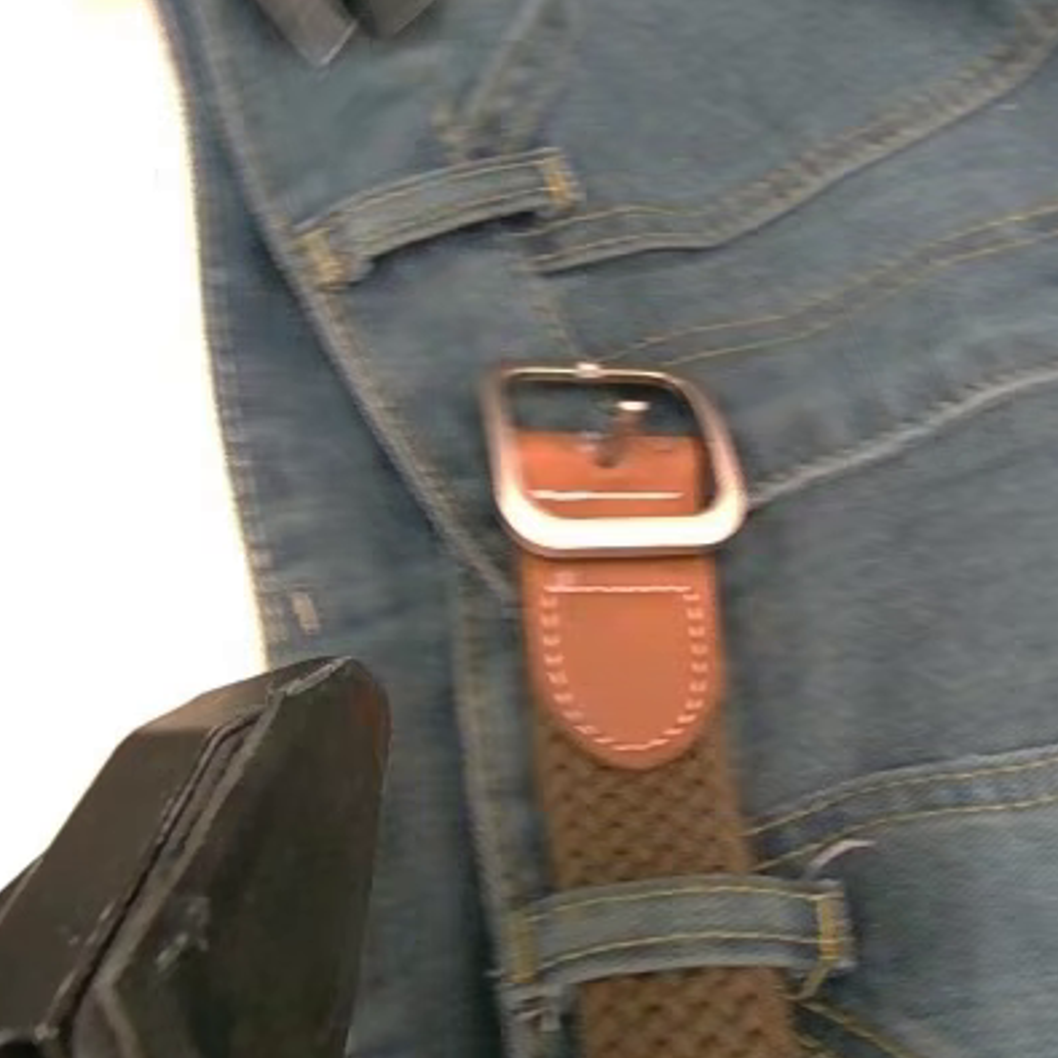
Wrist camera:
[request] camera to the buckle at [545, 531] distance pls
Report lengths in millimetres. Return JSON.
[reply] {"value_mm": 164}
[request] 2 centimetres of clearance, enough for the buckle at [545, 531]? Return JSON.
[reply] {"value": false}
